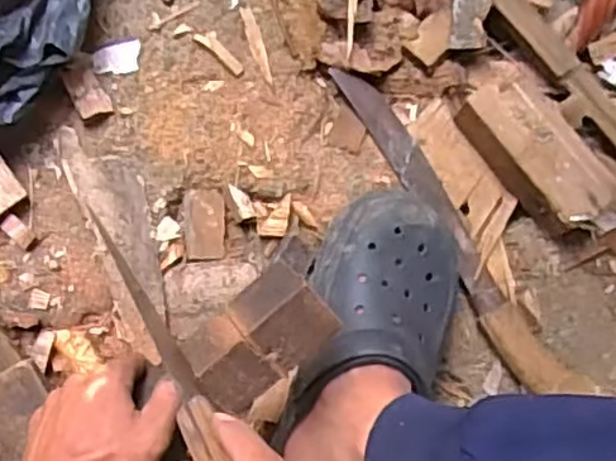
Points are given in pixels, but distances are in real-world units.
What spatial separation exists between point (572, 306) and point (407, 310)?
0.605 ft

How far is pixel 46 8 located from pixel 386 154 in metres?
0.31

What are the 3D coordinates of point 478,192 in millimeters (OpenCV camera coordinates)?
(147, -31, 712)

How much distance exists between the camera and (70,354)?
0.61m

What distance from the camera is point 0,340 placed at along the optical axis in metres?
0.56

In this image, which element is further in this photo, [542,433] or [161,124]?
[161,124]

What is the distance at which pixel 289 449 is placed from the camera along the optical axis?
57.7 centimetres

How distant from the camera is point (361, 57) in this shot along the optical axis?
2.301ft

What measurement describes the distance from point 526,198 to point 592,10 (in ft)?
0.55

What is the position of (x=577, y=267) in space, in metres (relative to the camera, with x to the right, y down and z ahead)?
(0.234, 0.036, 0.720)

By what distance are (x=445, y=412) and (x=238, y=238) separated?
0.24m

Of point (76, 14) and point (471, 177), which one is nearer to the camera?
point (76, 14)

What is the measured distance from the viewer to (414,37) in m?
0.73

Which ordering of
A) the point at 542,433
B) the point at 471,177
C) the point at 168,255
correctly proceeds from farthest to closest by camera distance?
1. the point at 471,177
2. the point at 168,255
3. the point at 542,433

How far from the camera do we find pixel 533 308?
0.69 metres

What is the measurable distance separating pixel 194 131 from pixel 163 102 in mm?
37

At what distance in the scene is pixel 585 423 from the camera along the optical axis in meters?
0.44

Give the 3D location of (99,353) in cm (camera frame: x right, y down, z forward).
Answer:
(-17.8, 10.4, 61.7)

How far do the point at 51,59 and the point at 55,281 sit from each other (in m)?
0.18

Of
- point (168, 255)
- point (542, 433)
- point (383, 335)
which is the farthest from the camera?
point (168, 255)

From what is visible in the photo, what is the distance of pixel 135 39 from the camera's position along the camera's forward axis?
26.06 inches

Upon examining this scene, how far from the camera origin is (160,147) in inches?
25.62

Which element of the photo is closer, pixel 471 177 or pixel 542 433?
pixel 542 433
